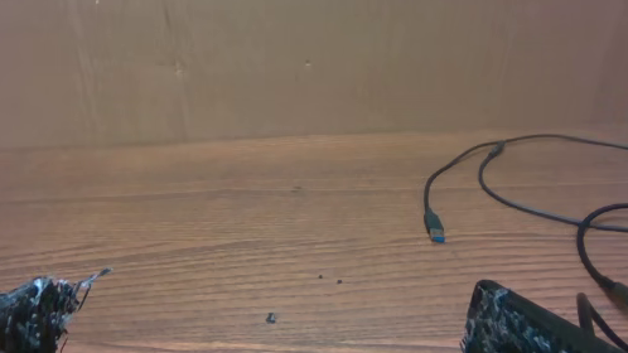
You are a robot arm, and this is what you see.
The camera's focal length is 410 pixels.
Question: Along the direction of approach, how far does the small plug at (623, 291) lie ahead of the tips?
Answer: 16.9 cm

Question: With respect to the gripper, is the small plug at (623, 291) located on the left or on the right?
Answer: right

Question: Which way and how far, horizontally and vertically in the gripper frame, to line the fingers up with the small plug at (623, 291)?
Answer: right 27.0 cm, down 15.9 cm

